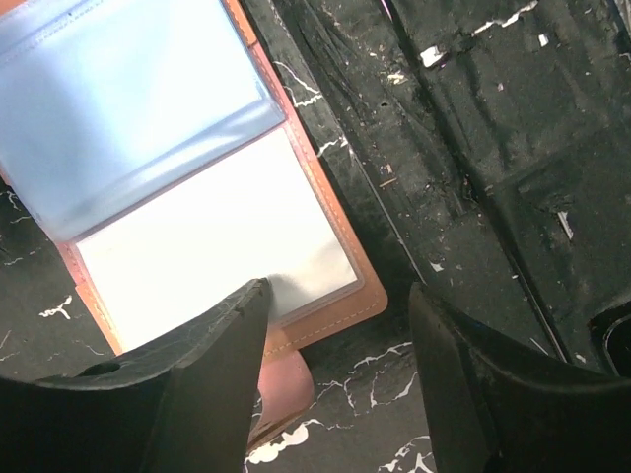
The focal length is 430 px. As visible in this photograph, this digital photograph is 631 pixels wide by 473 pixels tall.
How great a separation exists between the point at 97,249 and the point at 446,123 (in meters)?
0.133

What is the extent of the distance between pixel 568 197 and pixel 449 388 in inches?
3.75

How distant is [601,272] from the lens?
0.491ft

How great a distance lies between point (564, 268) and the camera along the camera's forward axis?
0.498ft

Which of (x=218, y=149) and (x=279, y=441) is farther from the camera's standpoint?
(x=279, y=441)

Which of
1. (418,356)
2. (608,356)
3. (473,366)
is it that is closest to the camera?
(473,366)

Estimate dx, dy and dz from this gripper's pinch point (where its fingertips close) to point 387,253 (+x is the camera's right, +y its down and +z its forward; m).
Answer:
(0.019, -0.013, 0.006)

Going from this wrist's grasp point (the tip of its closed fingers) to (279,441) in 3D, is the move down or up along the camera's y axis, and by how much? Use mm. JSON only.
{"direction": "down", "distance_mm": 65}

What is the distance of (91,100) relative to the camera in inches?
5.76

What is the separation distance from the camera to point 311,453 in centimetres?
17.3

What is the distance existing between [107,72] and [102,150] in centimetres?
2.6

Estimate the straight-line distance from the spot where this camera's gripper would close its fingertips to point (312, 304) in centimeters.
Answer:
1.0

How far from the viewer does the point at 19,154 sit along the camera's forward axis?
15.2cm

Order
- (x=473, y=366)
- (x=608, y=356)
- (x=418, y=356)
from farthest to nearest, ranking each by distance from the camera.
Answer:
(x=608, y=356) → (x=418, y=356) → (x=473, y=366)

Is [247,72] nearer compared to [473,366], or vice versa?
[473,366]

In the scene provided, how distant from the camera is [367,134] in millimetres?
154

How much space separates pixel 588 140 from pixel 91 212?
176 mm

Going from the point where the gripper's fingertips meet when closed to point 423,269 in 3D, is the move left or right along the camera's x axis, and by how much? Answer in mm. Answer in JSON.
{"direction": "right", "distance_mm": 34}

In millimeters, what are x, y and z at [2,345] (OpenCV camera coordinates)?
(-128, 45, 181)

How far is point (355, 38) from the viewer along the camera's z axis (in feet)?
0.486

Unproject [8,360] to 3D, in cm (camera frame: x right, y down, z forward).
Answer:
(-12.6, 5.1, 18.2)

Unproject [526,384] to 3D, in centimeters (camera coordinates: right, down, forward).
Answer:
(2.9, 2.1, 5.7)

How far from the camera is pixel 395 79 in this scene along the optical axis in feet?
0.491

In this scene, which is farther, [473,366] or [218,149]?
[218,149]

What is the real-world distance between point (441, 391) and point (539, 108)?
0.103 m

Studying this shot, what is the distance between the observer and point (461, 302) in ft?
0.538

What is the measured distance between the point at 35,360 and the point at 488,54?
211 millimetres
